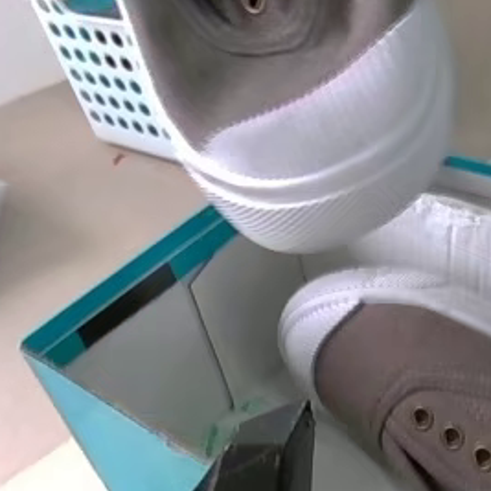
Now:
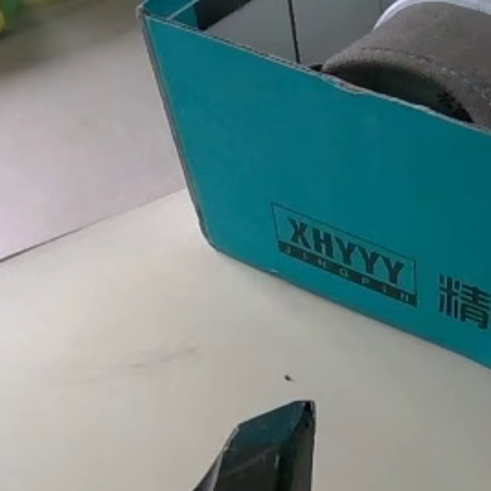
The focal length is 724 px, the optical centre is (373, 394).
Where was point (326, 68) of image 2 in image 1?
moved
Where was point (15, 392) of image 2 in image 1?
out of view
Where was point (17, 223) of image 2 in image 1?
out of view
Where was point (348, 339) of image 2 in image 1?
out of view
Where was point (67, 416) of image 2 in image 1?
out of view
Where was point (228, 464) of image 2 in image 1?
on the gripper
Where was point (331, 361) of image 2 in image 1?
out of view
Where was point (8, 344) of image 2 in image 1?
out of view
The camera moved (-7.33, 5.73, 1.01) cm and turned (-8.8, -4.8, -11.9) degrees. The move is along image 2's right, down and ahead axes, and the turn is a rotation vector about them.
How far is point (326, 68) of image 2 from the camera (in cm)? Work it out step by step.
Match in image 1: it moved, so can't triangulate
Estimated depth ~ 19.9 cm
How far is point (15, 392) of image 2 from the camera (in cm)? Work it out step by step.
Match in image 1: out of view, so can't triangulate
Estimated depth ~ 24.0 cm
